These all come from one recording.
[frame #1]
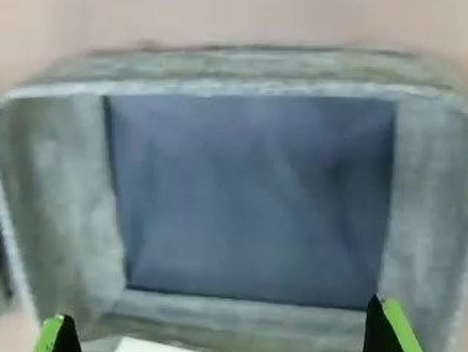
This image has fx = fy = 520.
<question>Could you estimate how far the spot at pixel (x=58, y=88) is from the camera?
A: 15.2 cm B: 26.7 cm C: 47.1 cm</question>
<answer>B: 26.7 cm</answer>
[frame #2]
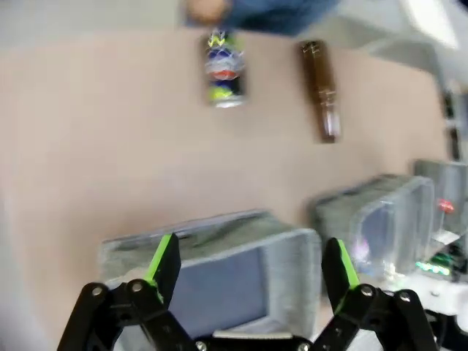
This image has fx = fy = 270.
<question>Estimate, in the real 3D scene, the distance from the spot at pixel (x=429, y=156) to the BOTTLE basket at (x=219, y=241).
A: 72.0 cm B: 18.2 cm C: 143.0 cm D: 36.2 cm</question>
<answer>A: 72.0 cm</answer>
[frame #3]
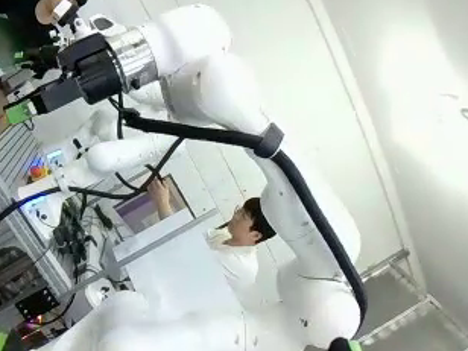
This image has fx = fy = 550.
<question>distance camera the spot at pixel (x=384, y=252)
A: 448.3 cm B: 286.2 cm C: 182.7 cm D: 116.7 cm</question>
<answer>A: 448.3 cm</answer>
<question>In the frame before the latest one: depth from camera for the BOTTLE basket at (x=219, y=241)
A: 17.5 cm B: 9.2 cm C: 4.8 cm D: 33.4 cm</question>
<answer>D: 33.4 cm</answer>
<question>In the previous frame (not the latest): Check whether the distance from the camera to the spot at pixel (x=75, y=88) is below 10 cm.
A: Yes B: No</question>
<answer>B: No</answer>
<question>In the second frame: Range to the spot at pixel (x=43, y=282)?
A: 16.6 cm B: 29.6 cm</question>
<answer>B: 29.6 cm</answer>
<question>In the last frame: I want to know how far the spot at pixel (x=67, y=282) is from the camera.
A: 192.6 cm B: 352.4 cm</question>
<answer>A: 192.6 cm</answer>
